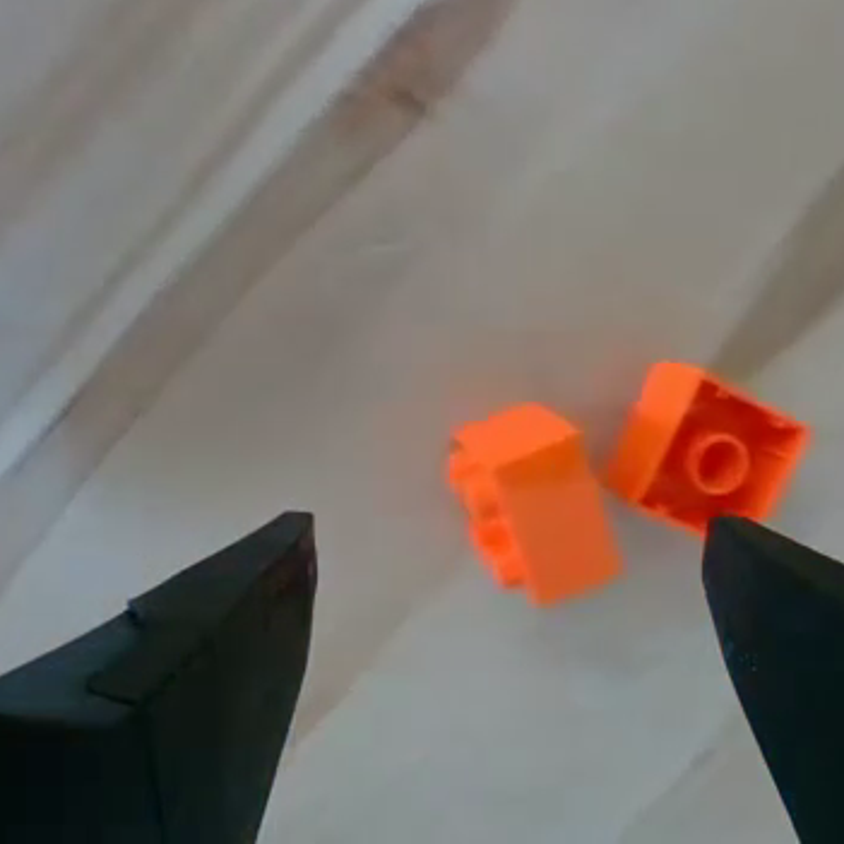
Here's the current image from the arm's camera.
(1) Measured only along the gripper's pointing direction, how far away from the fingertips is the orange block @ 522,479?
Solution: ~1.5 in.
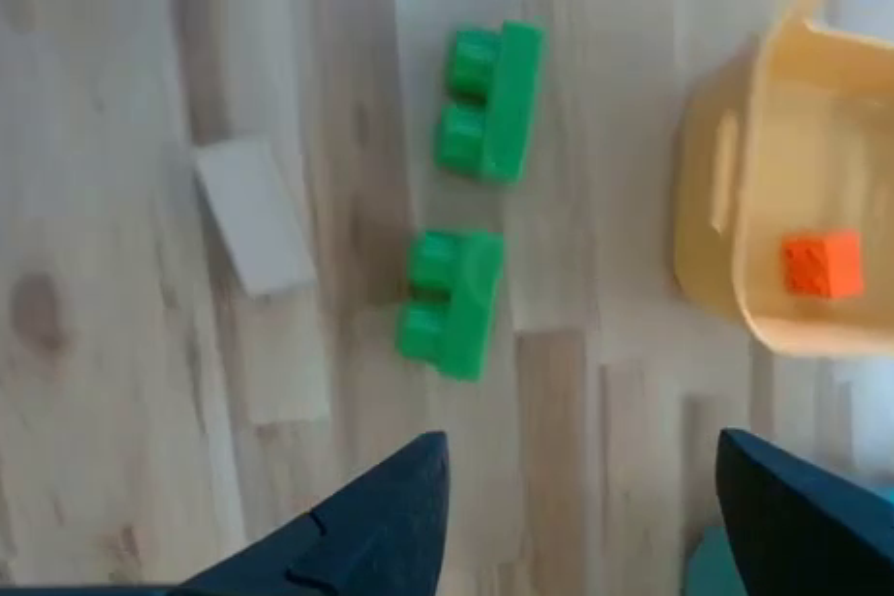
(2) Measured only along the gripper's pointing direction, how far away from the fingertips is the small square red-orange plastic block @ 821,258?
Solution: ~8.8 in.
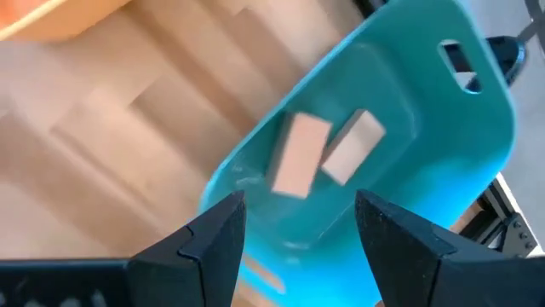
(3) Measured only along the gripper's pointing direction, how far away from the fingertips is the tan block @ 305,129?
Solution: ~4.0 in.
